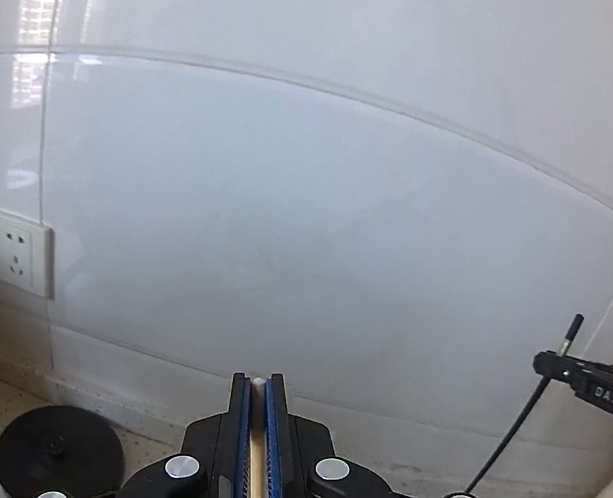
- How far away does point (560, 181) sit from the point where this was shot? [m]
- 0.322m.
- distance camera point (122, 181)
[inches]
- 13.5in.
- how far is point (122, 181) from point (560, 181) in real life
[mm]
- 391mm.
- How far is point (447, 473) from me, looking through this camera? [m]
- 0.474m.
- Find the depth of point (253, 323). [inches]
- 15.6in.
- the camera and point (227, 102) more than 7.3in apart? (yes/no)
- Yes.
